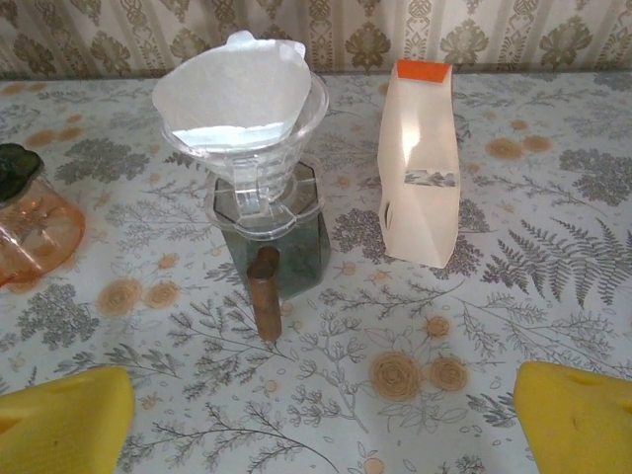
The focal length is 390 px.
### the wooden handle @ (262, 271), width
roughly 18 mm

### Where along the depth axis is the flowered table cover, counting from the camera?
roughly 299 mm

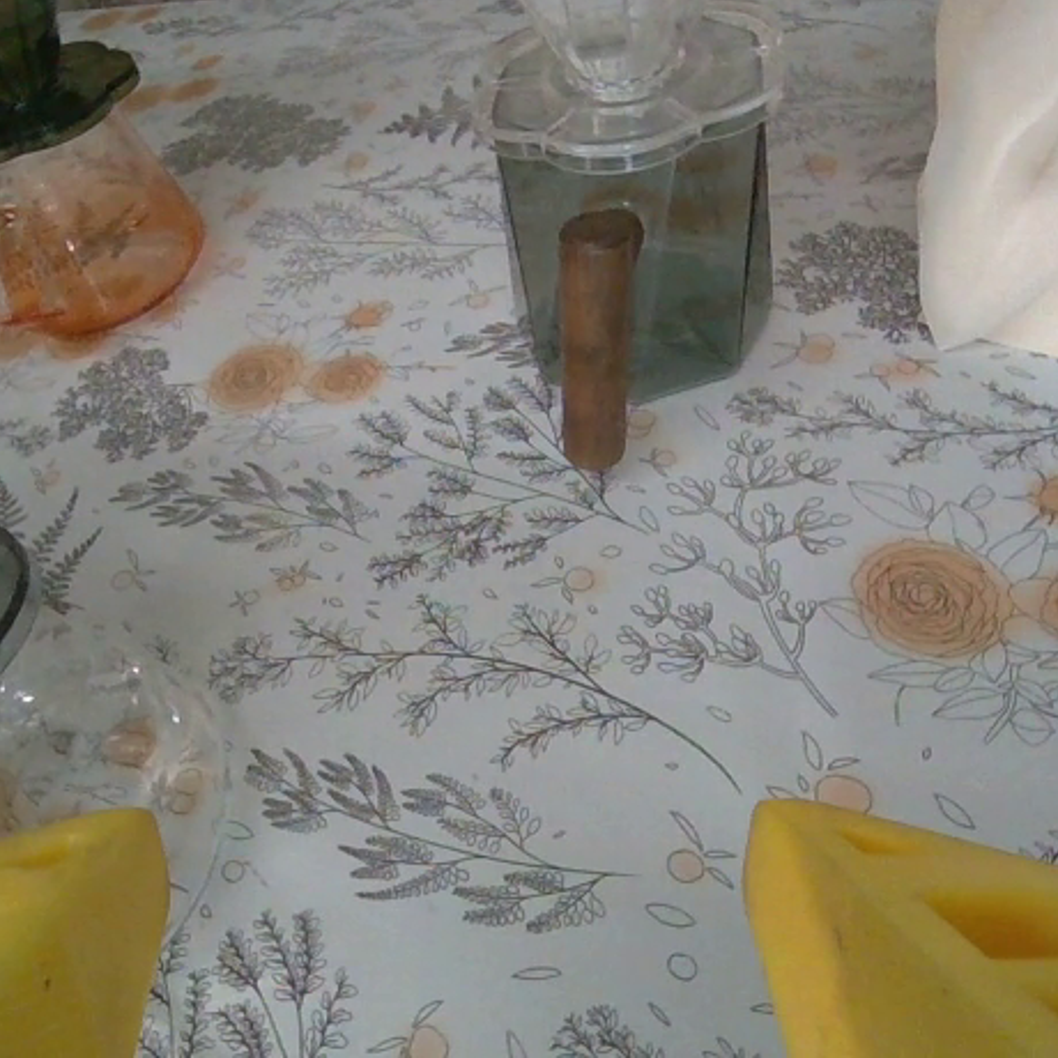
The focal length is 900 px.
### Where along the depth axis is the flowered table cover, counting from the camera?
roughly 256 mm

